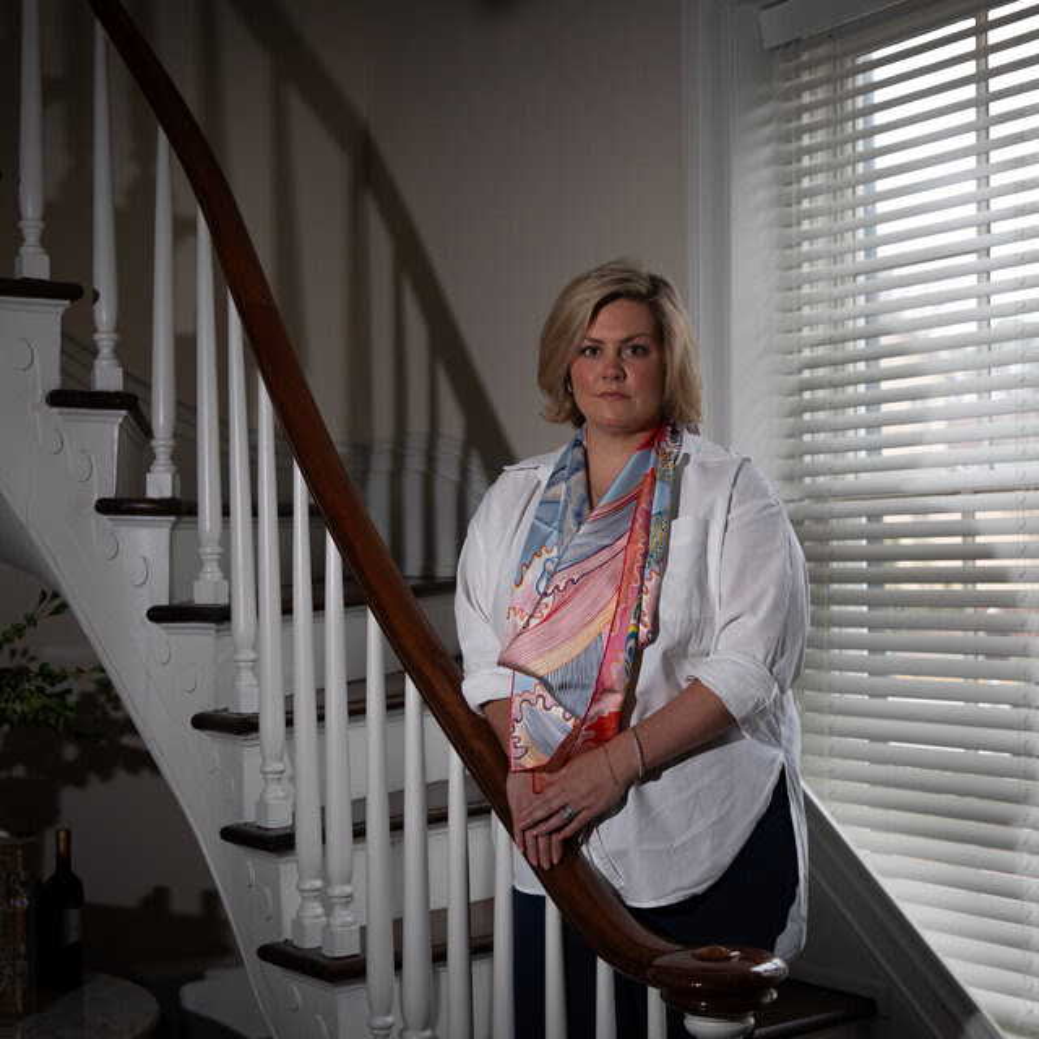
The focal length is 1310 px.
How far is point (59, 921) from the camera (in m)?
2.748
